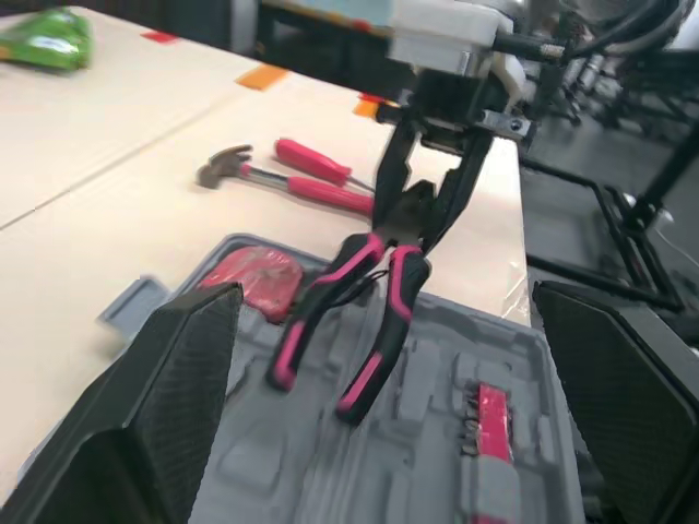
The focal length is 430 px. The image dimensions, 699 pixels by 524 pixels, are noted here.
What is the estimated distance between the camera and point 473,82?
0.212 m

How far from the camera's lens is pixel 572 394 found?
8.5 cm

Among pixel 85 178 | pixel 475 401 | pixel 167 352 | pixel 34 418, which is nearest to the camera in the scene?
pixel 167 352

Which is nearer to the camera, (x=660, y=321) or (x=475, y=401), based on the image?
(x=660, y=321)

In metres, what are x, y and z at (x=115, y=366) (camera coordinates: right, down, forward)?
(-0.035, 0.016, 0.063)

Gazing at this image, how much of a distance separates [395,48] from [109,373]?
18.1 cm

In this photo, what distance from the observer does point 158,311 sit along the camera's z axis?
7.5 cm

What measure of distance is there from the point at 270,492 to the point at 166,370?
160mm

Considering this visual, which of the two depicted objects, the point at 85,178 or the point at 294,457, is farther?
the point at 85,178

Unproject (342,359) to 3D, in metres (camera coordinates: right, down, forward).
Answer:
(-0.006, 0.059, 0.258)

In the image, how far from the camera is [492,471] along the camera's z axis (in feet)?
0.707

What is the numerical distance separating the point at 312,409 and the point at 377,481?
49mm

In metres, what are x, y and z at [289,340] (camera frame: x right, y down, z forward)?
(-0.028, 0.036, 0.196)

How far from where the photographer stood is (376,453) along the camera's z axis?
0.217 metres

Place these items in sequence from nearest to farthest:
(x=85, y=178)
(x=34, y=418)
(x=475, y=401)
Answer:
(x=34, y=418)
(x=475, y=401)
(x=85, y=178)

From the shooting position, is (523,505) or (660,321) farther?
(523,505)

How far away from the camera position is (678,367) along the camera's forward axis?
62mm

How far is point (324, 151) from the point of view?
1.622 ft

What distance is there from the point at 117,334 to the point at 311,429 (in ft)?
0.420

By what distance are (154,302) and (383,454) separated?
0.154 meters

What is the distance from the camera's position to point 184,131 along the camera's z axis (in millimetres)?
466

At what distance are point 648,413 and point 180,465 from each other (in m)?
0.072

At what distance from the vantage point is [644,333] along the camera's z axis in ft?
0.224
